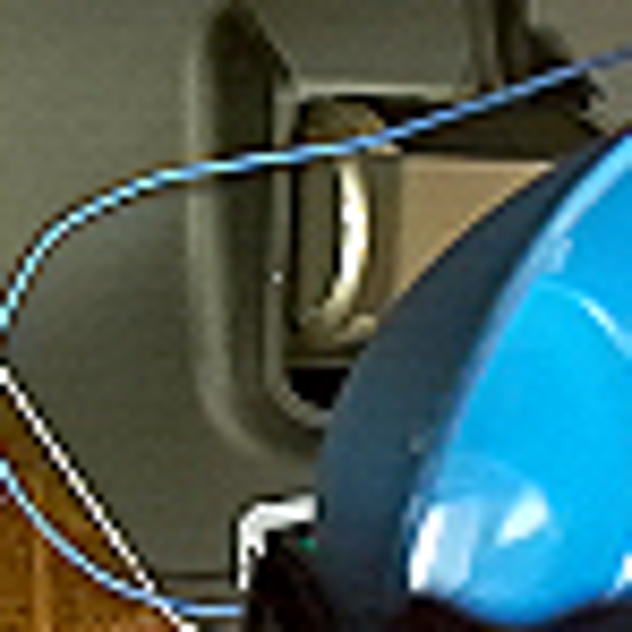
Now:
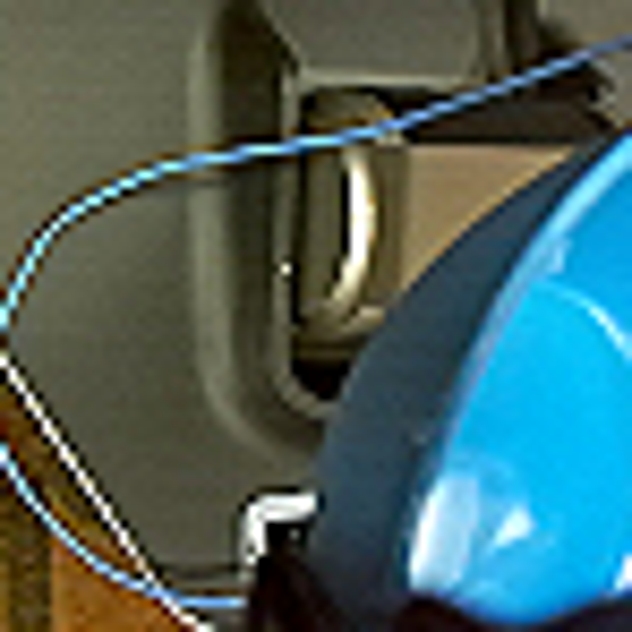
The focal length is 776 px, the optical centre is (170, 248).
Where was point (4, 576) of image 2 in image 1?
out of view
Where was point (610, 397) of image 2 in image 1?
moved
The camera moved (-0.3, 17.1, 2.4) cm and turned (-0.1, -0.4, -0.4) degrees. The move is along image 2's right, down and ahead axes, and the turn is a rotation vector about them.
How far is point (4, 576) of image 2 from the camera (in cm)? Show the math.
Match in image 1: out of view, so can't triangulate
Depth ≈ 74.2 cm
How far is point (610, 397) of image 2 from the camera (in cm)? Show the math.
Match in image 1: it moved, so can't triangulate
Depth ≈ 18.1 cm
